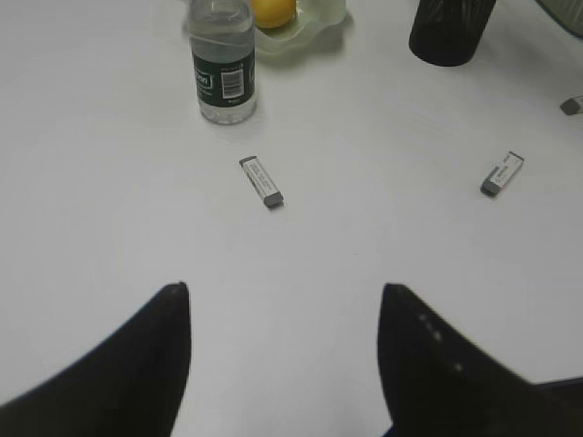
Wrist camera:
Query: Would the hand remain short of the eraser at (500, 175) following a 700 millimeters forward move along its axis?
Result: No.
Query: I need to line up with the eraser at (500, 175). How far sideways (millimeters)? A rough figure will do.
Result: right 203
Query: Is the bottle at (220, 11) sitting left or right of the fingertips?
Result: left
